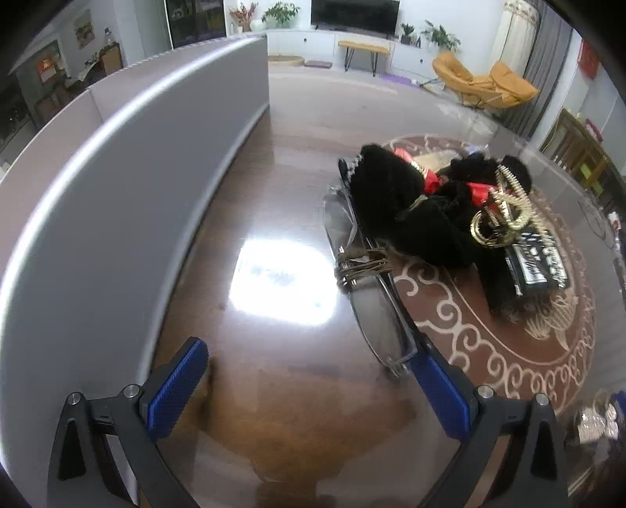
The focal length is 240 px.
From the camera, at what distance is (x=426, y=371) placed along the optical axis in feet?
0.282

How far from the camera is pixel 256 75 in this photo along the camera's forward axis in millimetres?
181

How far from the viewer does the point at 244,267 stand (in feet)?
0.462

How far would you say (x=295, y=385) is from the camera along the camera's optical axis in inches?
4.36

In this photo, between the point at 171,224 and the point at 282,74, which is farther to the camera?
the point at 282,74

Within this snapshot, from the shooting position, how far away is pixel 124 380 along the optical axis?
85 mm

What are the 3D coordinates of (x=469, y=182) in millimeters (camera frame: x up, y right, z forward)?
(73, 132, 157)

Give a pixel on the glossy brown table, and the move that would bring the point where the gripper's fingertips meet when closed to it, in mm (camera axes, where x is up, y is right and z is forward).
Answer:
(282, 410), offset (-33, -12, -26)

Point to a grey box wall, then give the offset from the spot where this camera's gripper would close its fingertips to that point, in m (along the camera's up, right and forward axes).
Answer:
(117, 188), offset (0.071, -0.082, -0.055)

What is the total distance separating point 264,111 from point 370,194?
0.660 ft

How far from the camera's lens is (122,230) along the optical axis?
0.276 ft

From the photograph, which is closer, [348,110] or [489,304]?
[489,304]

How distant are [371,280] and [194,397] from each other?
0.388 ft

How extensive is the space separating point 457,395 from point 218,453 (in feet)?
0.367

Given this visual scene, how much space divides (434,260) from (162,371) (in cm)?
15.3

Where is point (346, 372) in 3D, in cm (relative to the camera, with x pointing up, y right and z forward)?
(-5.1, 1.9, 11.4)

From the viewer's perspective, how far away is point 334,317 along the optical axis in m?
0.128

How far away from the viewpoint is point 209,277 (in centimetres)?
13.8

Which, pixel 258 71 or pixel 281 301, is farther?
pixel 258 71
